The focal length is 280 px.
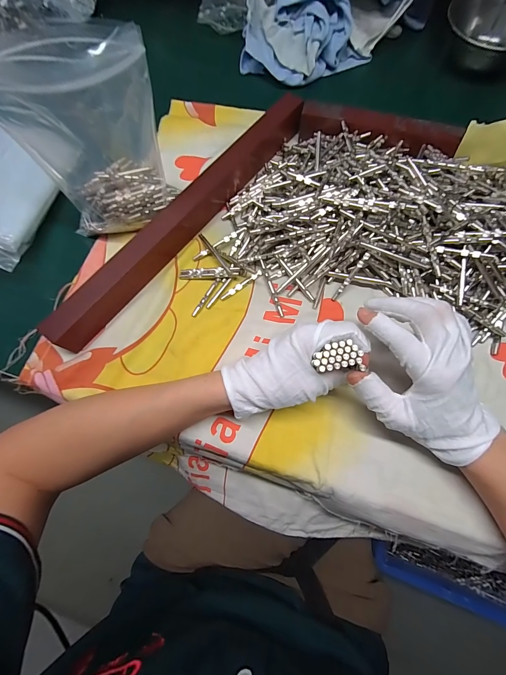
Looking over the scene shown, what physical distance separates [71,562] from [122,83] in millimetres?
596

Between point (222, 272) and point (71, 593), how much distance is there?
50.5cm

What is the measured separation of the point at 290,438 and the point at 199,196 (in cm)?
27.5

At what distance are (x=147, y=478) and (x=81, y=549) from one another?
0.415 feet

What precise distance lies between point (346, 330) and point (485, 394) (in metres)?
0.16

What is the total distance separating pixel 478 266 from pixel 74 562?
2.127ft

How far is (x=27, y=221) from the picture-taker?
327mm

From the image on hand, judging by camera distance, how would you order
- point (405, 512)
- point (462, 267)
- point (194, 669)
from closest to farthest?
point (194, 669) → point (405, 512) → point (462, 267)

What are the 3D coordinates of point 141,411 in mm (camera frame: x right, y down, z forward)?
(-91, 60, 231)

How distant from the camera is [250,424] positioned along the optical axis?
269 millimetres

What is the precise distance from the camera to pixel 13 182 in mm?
342

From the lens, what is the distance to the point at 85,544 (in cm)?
43.3

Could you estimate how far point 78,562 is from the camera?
0.42 m

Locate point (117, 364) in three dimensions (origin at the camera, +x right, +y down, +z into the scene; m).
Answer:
(-0.137, 0.027, 0.287)

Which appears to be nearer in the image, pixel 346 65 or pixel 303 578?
pixel 303 578

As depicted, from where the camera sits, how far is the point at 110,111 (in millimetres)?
269

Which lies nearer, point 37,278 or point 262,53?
point 37,278

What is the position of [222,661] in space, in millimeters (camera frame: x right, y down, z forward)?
(-20, 217, 190)

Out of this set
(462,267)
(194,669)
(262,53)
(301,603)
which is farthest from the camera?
(262,53)

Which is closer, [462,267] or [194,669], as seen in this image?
[194,669]

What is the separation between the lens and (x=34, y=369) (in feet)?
0.96

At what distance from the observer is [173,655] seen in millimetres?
189

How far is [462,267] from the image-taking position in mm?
278
